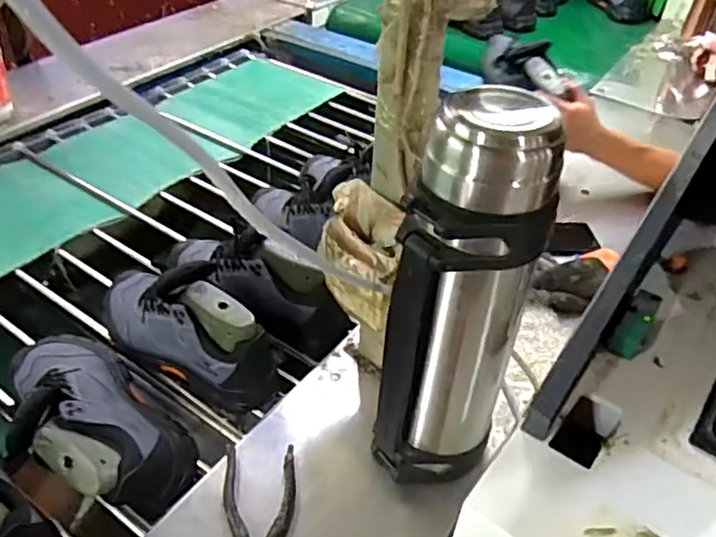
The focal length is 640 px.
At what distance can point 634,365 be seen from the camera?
64.4cm

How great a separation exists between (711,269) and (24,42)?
5.780 feet

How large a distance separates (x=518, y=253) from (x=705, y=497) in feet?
0.830

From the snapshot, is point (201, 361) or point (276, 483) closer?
point (276, 483)

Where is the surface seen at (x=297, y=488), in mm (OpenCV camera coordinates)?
(-63, 232, 672)

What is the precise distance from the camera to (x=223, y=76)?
1.658 m

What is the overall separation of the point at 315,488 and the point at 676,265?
48.6cm

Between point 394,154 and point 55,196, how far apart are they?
30.87 inches

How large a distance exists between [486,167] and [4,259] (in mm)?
869

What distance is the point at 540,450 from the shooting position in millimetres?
552

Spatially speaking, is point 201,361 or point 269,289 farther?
point 269,289

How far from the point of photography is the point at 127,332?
836mm

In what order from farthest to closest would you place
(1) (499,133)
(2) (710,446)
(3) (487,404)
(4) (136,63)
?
(4) (136,63) > (3) (487,404) > (2) (710,446) > (1) (499,133)

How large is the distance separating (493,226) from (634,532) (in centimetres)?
26.2

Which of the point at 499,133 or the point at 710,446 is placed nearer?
the point at 499,133

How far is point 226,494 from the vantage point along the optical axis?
25.90 inches

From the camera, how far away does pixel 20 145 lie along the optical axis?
1.297 metres

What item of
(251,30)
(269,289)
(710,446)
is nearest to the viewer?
(710,446)

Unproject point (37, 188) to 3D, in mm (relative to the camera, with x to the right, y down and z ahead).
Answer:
(-594, -149, 1169)

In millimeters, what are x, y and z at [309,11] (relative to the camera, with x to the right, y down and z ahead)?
(-151, -800, 1982)

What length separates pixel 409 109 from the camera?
0.582 metres

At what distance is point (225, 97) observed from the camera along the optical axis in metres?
1.570

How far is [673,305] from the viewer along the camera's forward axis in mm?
711
